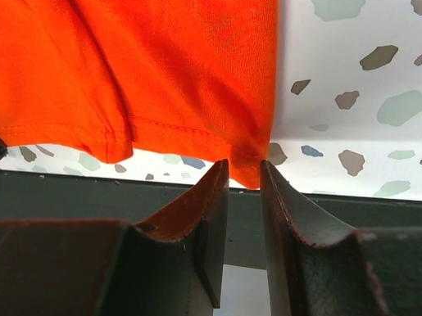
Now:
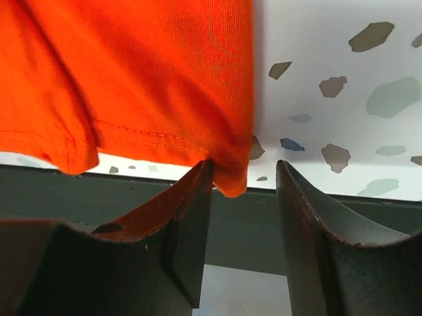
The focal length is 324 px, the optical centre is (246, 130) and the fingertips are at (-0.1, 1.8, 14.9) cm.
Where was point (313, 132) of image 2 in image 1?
[330, 139]
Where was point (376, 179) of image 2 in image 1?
[389, 181]
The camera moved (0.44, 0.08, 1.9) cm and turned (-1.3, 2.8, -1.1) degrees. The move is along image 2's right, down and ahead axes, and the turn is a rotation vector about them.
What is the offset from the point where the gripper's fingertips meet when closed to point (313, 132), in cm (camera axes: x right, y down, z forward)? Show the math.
Match in image 1: (330, 139)
Lens distortion: small
With the camera's turn undone = (330, 139) rotated by (1.3, -2.8, 1.1) degrees = (313, 133)
Parallax in y = 133 - 132 = 1 px, too small to triangulate
Depth by eye ~ 13.7 cm
Right of the camera = (x - centre x) * depth / focal length = (313 - 246) * 13.7 / 324 = 2.8 cm
Down from the camera = (y - centre y) * depth / focal length = (132 - 130) * 13.7 / 324 = 0.1 cm
From the fingertips = (right, down, depth) - fingertips = (2.8, 0.1, 13.7) - (-0.1, 1.8, 14.9) = (2.9, -1.7, -1.2) cm
Would the fingertips close on that exact spot? no
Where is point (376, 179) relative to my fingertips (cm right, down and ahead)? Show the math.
Match in image 1: (389, 181)
Lens distortion: small
With the camera's turn undone = (389, 181) rotated by (1.3, -2.8, 1.1) degrees = (369, 175)
Parallax in x = 369 - 376 = -7 px, too small to triangulate
Depth by eye ~ 15.4 cm
Right of the camera = (x - centre x) * depth / focal length = (376 - 246) * 15.4 / 324 = 6.2 cm
Down from the camera = (y - centre y) * depth / focal length = (179 - 130) * 15.4 / 324 = 2.3 cm
From the fingertips = (right, down, depth) - fingertips = (6.2, 2.3, 15.4) - (-0.1, 1.8, 14.9) = (6.3, 0.5, 0.5) cm
Would the fingertips close on that exact spot? no
